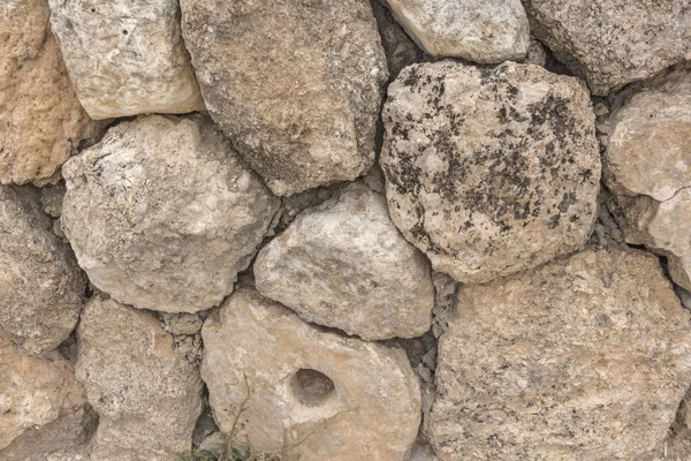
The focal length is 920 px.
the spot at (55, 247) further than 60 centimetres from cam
Yep.
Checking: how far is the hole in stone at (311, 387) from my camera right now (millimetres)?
Approximately 1475 millimetres.
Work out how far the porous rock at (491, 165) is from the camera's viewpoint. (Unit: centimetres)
Approximately 119.7 centimetres.
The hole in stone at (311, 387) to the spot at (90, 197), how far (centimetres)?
Approximately 46.0 centimetres.
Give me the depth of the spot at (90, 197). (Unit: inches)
Approximately 51.9 inches.
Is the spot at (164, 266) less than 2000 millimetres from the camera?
Yep.
